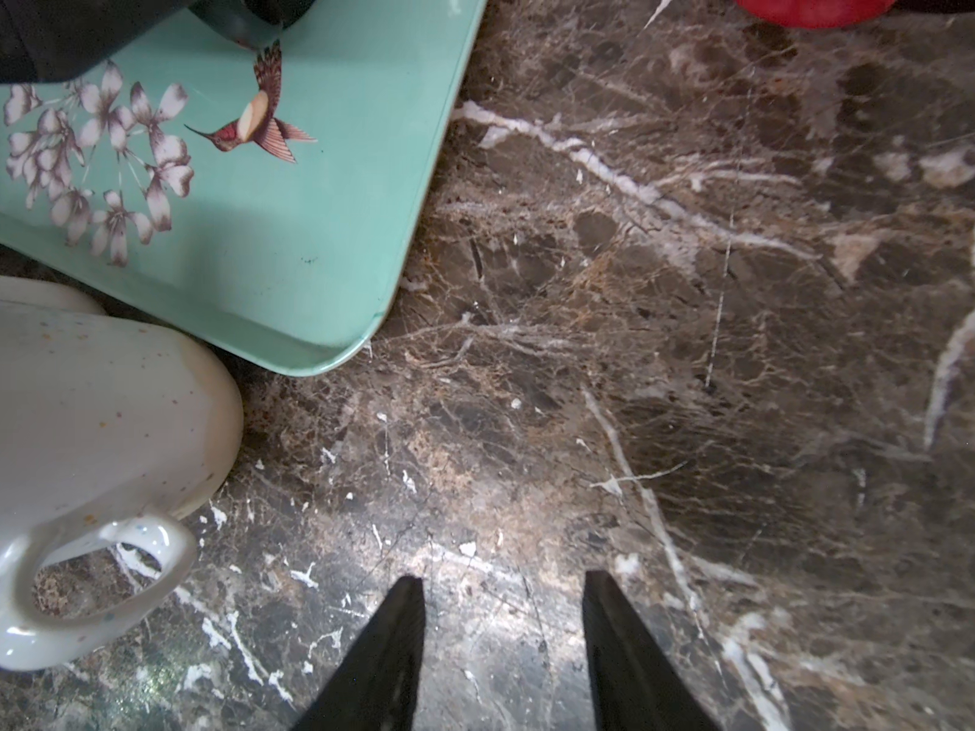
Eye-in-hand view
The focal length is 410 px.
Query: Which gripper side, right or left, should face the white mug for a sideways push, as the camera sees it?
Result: Left.
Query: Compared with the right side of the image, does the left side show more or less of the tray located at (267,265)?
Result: More.
